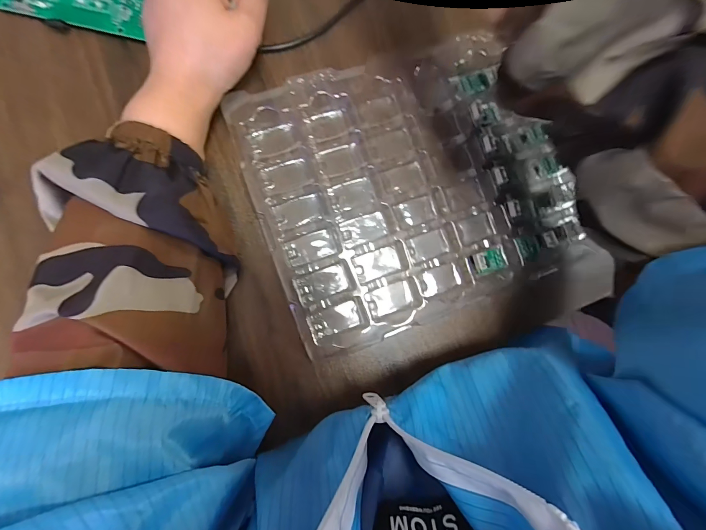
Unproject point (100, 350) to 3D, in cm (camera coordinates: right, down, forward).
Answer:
(-13.4, 4.5, 17.0)

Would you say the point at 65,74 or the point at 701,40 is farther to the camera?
the point at 65,74

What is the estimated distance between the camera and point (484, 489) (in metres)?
0.135

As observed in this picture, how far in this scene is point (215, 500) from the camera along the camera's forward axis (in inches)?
6.57

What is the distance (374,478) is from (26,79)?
35.9 cm

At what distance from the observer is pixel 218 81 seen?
8.55 inches

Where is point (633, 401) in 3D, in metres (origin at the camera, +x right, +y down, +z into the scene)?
(0.141, 0.069, 0.162)

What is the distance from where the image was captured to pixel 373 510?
164 millimetres

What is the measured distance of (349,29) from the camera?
26.7cm

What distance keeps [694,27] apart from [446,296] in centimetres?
19.5

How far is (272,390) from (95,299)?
13.1 cm

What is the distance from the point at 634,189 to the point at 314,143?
20.7 cm

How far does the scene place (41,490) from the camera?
140 millimetres

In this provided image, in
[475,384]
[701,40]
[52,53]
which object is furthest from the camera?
[52,53]

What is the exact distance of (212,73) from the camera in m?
0.211

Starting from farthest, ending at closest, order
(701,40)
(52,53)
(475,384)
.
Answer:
1. (52,53)
2. (475,384)
3. (701,40)

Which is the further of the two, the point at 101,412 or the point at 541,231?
the point at 541,231

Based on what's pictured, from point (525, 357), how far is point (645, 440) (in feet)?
0.224

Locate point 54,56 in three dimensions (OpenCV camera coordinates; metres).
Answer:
(-0.219, -0.153, 0.236)

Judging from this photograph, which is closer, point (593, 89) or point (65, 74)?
point (593, 89)

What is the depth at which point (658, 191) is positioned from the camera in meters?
0.169

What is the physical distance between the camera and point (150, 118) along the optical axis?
19.6 cm

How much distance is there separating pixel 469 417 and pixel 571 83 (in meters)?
0.190
